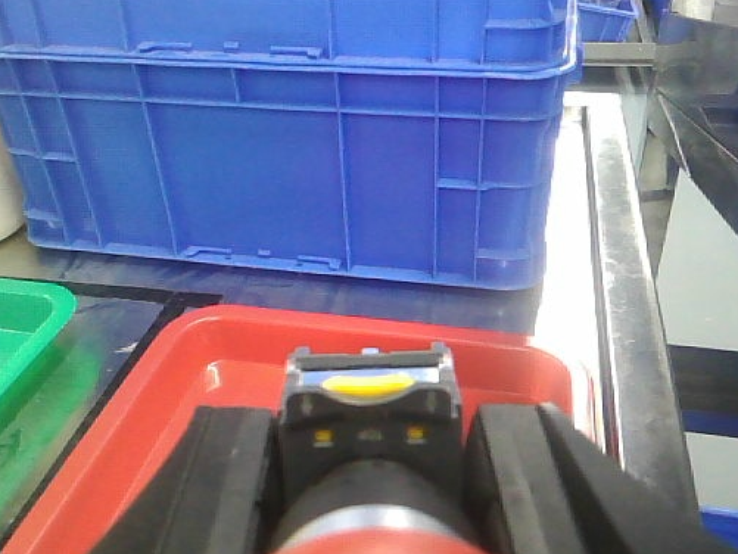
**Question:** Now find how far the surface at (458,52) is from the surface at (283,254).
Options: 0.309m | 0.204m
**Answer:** 0.204m

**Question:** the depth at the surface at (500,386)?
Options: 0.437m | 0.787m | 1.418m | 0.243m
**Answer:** 0.437m

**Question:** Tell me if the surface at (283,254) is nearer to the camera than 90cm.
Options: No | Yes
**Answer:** Yes

